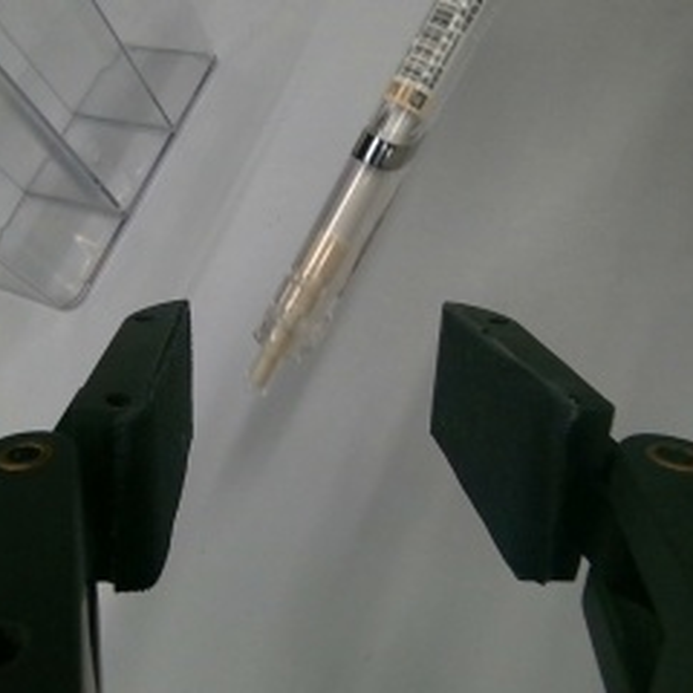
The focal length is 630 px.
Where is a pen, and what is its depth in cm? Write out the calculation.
Location: (290, 333)
Endpoints: (340, 179), (386, 203)
Apparent size = √((386 - 340)² + (203 - 179)²) = 52 px
Physical size ≈ 1.1 cm
Depth = focal length × physical size / apparent size = 630 × 1.1 / 52 = 13.3 cm
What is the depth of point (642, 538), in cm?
6.5
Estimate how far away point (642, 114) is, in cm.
19.6
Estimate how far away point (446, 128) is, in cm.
21.6
